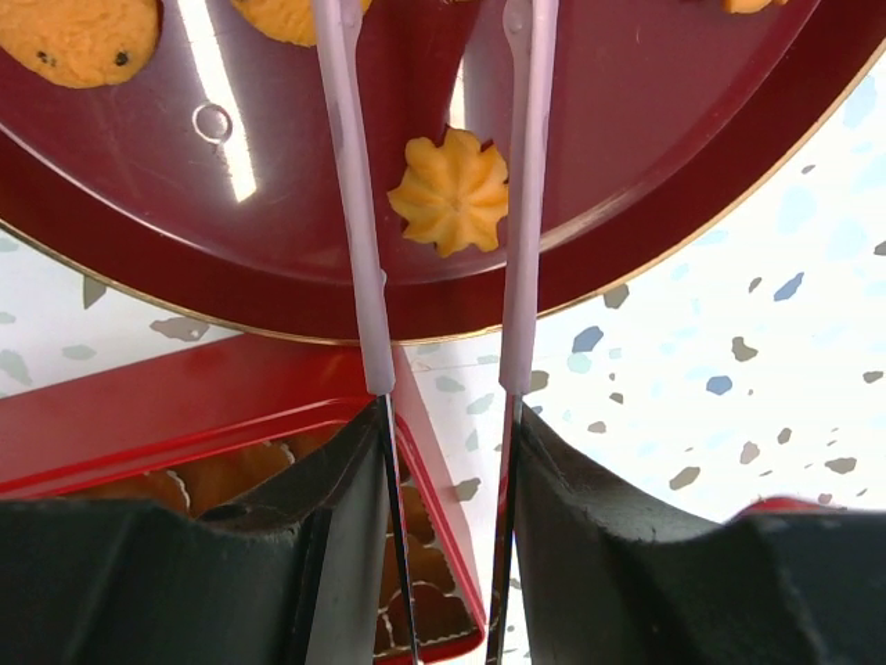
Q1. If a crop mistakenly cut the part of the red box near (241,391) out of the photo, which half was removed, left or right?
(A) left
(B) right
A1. A

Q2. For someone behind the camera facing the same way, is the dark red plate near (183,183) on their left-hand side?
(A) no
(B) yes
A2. B

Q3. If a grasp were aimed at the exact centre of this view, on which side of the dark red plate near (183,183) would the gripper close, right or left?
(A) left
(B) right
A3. B

